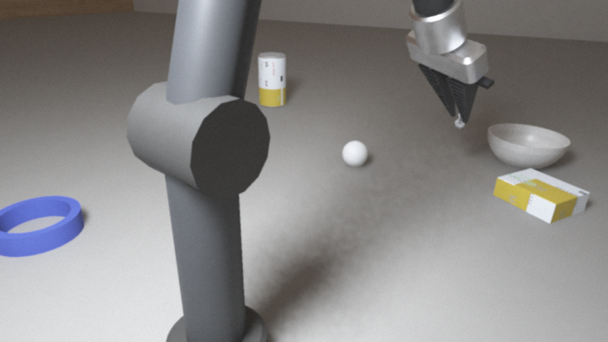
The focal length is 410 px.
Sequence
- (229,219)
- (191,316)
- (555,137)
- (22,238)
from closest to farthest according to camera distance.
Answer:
(229,219) → (191,316) → (22,238) → (555,137)

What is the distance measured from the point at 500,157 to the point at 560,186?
136 millimetres

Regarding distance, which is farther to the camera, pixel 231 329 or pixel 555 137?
pixel 555 137

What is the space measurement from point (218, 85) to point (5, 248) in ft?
1.237

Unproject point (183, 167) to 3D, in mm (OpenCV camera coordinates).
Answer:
(-63, -2, 217)

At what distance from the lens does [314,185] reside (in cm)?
62.4

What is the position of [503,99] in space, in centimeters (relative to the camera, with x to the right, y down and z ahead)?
(54.1, -19.4, 111.8)

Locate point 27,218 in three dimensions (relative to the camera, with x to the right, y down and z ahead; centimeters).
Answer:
(-34.5, 5.9, 51.6)

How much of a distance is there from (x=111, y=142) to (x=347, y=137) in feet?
1.472

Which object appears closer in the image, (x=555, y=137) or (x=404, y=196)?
(x=404, y=196)

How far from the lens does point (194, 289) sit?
0.271 metres

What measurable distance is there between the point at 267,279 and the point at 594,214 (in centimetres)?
45.7

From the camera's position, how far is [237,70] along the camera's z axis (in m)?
0.229

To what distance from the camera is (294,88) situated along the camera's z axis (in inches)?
46.60

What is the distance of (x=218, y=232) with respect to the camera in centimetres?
25.5

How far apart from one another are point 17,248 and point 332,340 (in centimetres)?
35.2

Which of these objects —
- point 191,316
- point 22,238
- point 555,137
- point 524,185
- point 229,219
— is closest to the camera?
point 229,219

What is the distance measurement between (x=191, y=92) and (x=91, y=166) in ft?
1.743

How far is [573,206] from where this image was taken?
0.548 metres

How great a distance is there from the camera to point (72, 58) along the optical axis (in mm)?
1542

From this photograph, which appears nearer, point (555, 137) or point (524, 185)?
point (524, 185)

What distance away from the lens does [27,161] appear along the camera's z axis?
684 millimetres

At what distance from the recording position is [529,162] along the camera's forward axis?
663 mm
